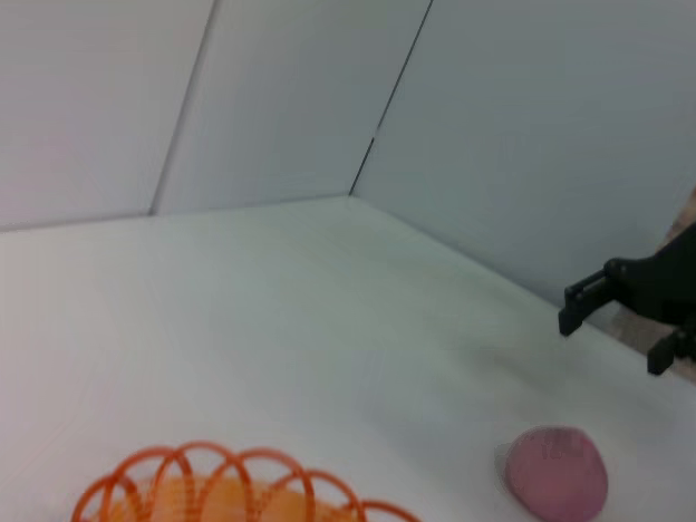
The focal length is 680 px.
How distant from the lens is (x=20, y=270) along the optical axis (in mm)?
449

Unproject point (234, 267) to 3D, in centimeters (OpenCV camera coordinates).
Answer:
(-9.7, 0.5, 58.3)

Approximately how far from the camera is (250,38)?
0.60 meters

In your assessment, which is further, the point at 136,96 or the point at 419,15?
the point at 419,15

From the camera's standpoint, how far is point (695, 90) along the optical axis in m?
0.75

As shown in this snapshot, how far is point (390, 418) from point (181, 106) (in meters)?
0.31

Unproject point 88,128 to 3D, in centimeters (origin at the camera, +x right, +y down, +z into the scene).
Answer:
(-18.9, -9.6, 49.8)

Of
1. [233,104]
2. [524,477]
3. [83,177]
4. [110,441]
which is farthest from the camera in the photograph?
[233,104]

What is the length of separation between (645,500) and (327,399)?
0.816 feet

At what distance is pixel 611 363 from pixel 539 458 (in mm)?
351

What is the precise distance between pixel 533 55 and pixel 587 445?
1.749 feet

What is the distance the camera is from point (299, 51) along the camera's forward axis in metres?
0.67

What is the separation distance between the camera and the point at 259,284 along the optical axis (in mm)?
570

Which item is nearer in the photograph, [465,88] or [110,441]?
[110,441]

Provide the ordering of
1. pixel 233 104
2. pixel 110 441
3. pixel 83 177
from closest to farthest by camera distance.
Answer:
pixel 110 441, pixel 83 177, pixel 233 104

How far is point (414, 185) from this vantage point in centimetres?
91.4

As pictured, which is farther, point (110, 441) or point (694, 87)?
point (694, 87)

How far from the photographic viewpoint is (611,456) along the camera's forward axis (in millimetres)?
543

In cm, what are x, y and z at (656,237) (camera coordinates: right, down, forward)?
(35.8, -2.8, 79.9)

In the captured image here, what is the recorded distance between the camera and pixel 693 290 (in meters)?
0.44

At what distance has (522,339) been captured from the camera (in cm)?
70.0

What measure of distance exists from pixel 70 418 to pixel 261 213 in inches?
16.22

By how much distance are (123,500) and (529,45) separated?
0.71 meters
